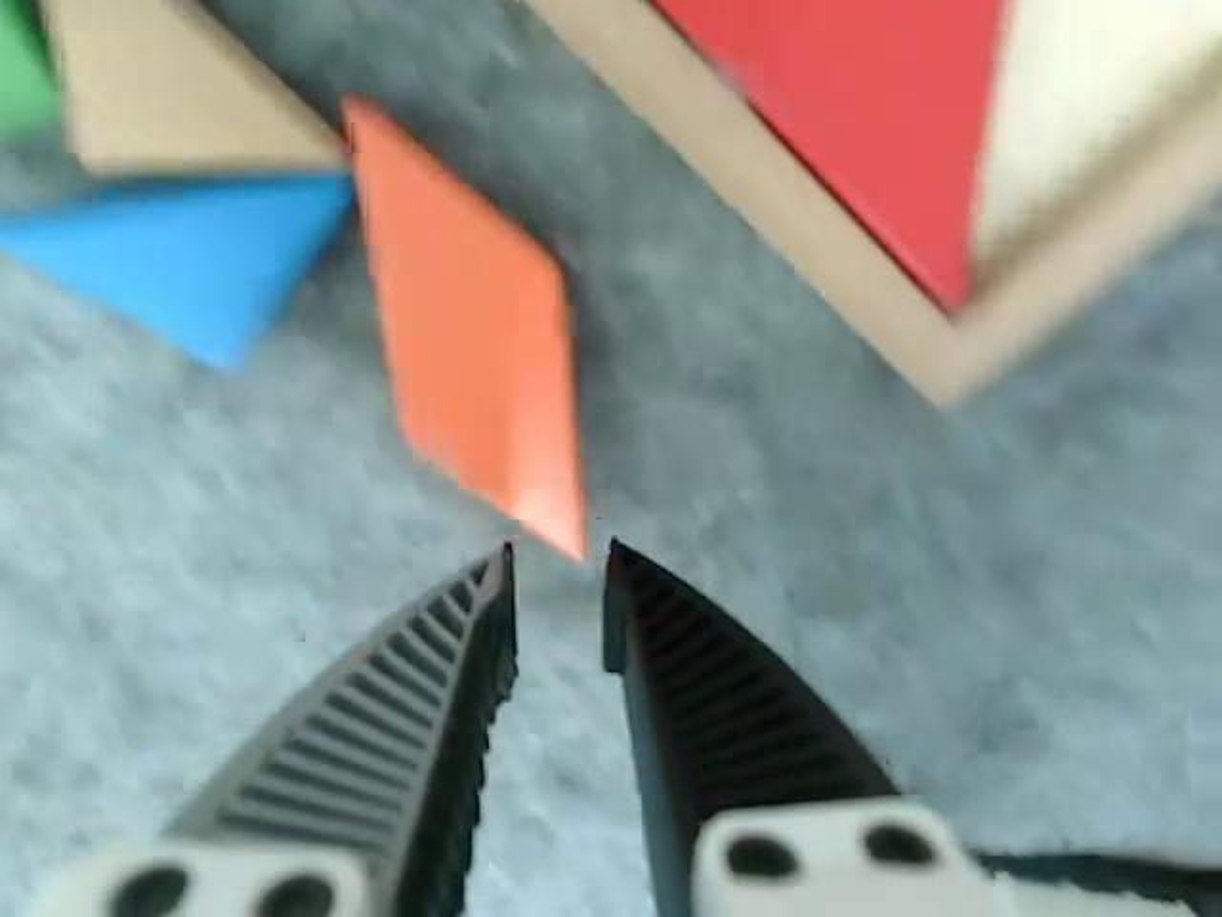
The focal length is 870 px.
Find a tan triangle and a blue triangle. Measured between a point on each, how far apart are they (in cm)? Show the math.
Tan triangle: at (167, 94), depth ≈ 10.4 cm
Blue triangle: at (197, 258), depth ≈ 11.5 cm
Offset in the image plane ≈ 1.7 cm
Depth offset = 11.5 - 10.4 = 1.1 cm
Straight-line distance = √(offset in the image plane² + depth offset²) = √(1.7² + 1.1²) = 2.0 cm
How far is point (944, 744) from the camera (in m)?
0.17
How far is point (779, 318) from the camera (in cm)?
12.8
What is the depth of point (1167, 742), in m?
0.18
